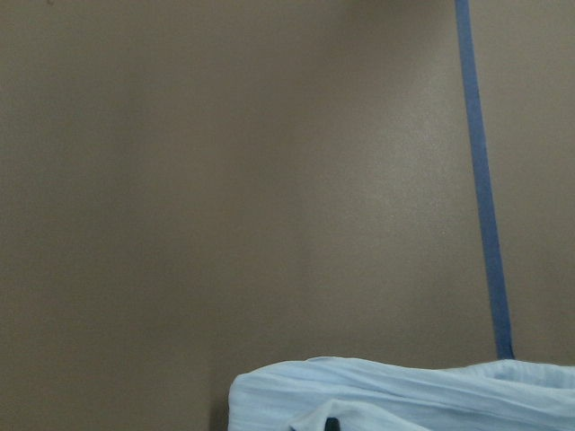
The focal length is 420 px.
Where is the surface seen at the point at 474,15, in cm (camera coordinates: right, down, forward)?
(13.3, -14.4, 29.7)

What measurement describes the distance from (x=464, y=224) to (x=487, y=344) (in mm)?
68

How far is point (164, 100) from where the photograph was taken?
0.257 meters

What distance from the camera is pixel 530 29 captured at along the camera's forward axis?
296mm

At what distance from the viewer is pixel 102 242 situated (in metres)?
0.227

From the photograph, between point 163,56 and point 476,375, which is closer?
point 476,375

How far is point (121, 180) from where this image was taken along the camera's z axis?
0.783 feet

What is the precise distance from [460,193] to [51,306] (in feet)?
0.775

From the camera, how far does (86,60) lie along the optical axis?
0.262m

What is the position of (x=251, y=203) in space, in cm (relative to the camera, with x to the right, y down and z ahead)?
(-2.1, -0.8, 24.0)

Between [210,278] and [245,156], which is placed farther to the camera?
[245,156]

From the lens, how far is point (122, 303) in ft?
0.713

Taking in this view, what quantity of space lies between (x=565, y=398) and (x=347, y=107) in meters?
0.198

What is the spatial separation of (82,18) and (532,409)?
34.6 centimetres

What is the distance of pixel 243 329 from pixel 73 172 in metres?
0.132

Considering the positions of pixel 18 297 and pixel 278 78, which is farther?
pixel 278 78

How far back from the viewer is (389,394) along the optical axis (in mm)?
205

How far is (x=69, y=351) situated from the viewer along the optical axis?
0.208 m

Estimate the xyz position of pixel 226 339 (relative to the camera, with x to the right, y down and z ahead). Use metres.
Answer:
(-0.031, 0.063, 0.215)

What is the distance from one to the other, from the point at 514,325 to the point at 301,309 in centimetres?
11.7

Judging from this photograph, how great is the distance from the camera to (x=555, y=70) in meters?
0.287
